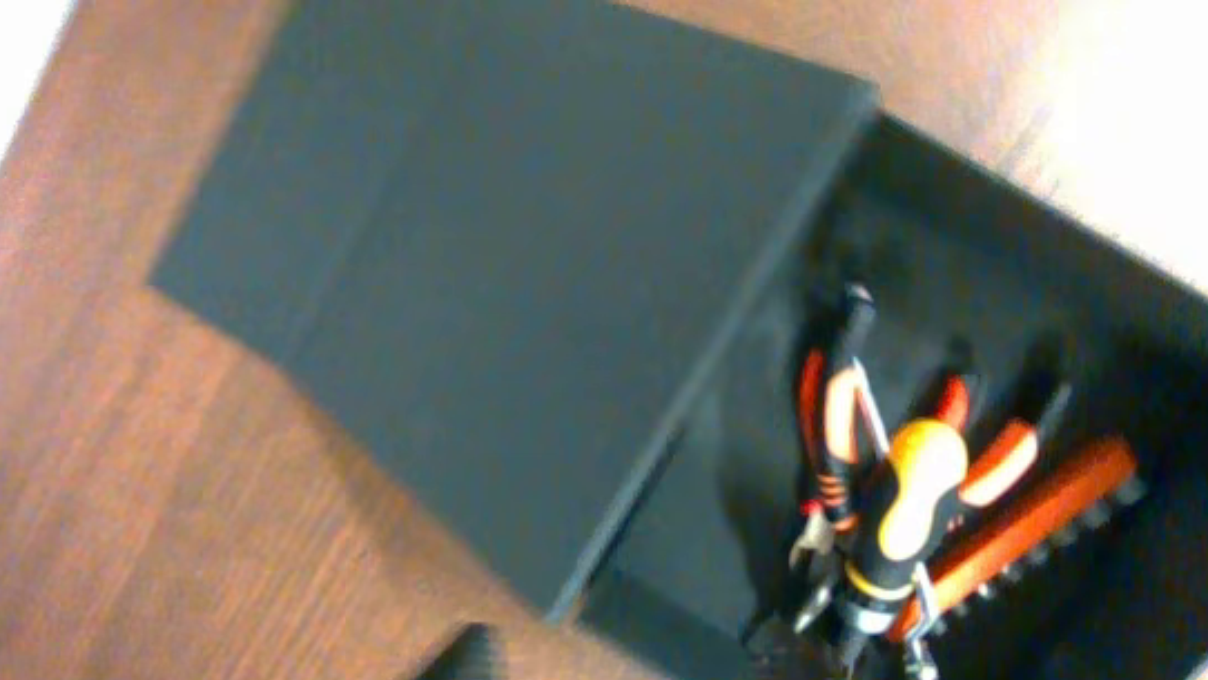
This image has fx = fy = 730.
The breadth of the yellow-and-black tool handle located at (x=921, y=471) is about 1.1 inches.
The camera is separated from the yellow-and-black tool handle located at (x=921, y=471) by 9.8 inches.
